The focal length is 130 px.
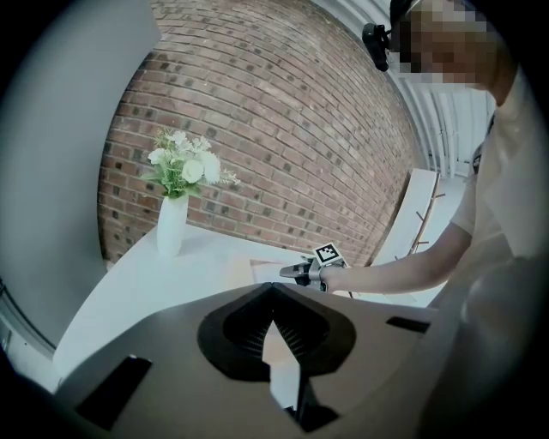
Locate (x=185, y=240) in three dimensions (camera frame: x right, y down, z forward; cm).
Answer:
(-31.7, 7.7, 42.5)

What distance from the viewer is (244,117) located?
0.457 m

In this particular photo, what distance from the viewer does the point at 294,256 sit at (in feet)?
2.295

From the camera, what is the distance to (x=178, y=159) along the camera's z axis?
196 millimetres

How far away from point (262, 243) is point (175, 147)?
589 millimetres

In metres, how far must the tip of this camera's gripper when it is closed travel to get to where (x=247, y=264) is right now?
0.267

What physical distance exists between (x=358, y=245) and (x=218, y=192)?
3.908ft

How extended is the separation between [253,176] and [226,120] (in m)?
0.268

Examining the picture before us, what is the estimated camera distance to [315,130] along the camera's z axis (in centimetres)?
57.0

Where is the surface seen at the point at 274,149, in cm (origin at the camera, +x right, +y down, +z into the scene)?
(1.5, -32.1, 54.9)

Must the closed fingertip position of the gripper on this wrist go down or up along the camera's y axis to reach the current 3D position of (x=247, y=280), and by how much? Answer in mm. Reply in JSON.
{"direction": "down", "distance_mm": 102}

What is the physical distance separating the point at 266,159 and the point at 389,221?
1.456 m

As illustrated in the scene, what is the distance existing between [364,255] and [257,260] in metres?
1.277

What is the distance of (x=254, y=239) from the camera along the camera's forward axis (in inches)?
26.67

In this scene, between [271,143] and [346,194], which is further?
[346,194]

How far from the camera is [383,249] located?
3.605 feet

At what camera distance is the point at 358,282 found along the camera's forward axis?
0.850ft

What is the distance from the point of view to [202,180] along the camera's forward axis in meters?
0.243

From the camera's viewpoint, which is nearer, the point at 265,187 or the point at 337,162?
the point at 265,187

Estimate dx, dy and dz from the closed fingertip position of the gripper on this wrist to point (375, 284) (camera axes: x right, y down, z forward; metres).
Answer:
(0.234, 0.098, 0.127)

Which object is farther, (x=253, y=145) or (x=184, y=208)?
(x=253, y=145)

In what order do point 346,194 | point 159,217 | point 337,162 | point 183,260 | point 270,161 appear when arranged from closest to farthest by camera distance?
point 159,217, point 183,260, point 270,161, point 337,162, point 346,194

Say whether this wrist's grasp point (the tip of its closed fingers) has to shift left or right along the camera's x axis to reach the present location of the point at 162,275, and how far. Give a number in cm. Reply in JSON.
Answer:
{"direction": "left", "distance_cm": 28.1}

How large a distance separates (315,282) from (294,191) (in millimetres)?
457

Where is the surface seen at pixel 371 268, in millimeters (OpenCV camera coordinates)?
(240, 119, 258)

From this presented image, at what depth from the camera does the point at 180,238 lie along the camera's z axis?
0.326 metres

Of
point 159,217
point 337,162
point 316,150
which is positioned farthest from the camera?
point 337,162
